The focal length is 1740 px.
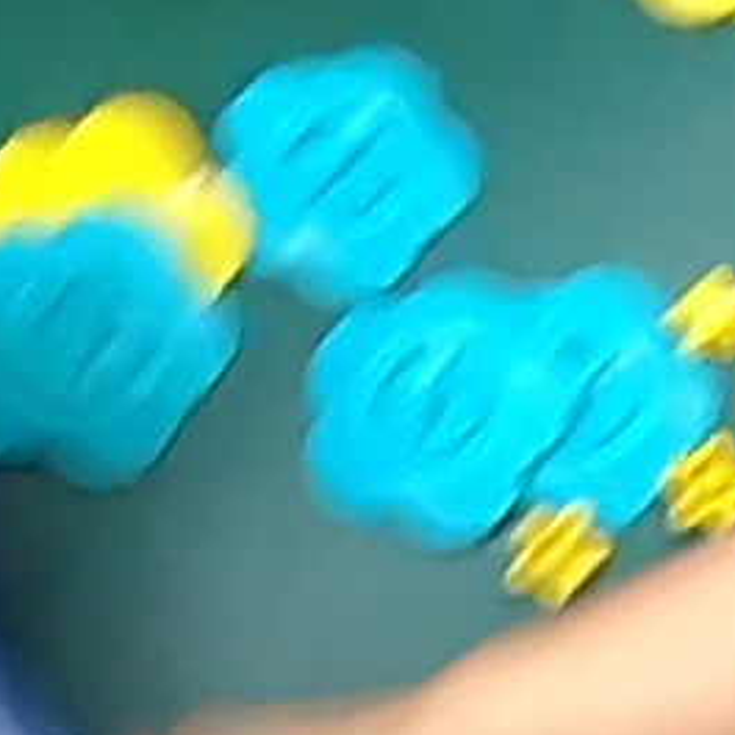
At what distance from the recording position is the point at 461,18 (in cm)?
63.7

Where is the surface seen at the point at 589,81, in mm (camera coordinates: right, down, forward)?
(82, -104, 645)

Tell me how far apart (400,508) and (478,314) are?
66mm

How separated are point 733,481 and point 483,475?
0.077m

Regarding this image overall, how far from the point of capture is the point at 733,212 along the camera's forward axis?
655mm

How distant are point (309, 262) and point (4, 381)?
0.103 m

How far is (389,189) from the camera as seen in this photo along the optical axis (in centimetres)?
57.0

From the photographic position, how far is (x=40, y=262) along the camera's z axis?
54.8cm

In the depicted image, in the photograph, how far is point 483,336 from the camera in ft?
1.785

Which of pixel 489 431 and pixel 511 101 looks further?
pixel 511 101

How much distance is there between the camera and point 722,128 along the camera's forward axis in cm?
64.4

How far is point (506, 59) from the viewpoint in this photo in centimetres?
64.3

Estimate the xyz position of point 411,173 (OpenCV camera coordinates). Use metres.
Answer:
(0.015, -0.063, 0.571)

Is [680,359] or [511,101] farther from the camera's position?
[511,101]

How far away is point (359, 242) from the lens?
56.8 cm

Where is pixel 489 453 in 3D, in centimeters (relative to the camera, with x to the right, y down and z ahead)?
(3.8, 2.6, 53.3)

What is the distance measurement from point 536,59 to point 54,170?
19.1 cm

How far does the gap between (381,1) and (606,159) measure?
102mm

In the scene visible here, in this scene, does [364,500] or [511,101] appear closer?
[364,500]

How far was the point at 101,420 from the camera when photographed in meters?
0.550

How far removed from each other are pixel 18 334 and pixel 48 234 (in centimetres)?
3.2
